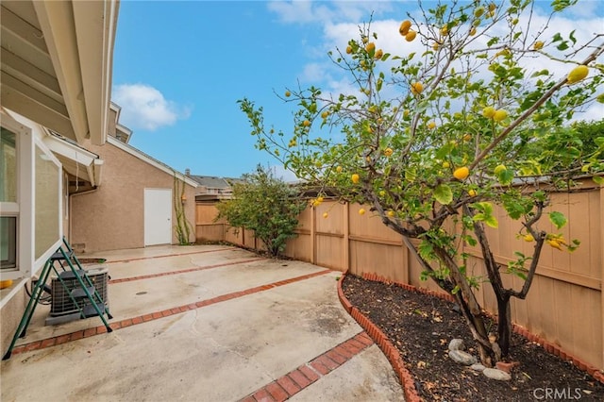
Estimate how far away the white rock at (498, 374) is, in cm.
229.9
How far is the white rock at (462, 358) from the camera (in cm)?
256.1
